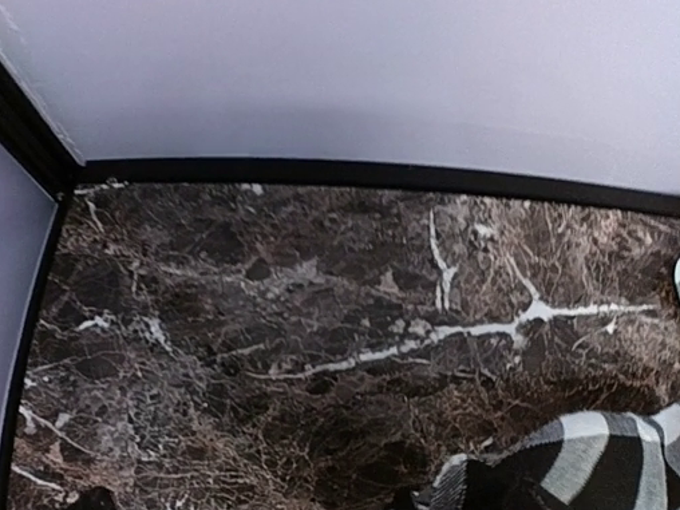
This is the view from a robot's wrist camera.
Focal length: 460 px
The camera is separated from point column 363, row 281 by 29.7 cm.
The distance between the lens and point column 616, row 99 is 25.8 cm.
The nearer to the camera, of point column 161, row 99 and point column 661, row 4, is point column 661, row 4.
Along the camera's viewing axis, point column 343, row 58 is 25.7 cm out.
